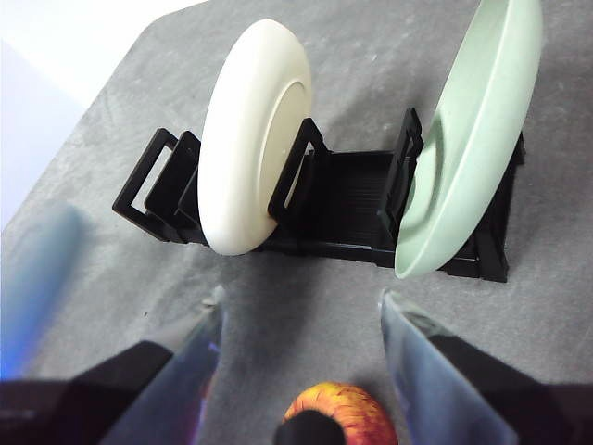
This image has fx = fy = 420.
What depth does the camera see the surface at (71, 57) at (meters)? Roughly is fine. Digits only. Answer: 0.89
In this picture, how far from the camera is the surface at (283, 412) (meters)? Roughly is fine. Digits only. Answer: 0.34
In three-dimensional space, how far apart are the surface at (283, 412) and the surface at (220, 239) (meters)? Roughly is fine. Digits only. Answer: 0.15
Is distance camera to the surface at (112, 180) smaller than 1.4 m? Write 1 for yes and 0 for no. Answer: 1
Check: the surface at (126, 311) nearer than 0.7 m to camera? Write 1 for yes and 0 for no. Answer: 1
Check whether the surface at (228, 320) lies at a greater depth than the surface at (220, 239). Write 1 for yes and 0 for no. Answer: 1
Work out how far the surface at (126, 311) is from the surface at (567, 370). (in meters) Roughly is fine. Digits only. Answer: 0.44
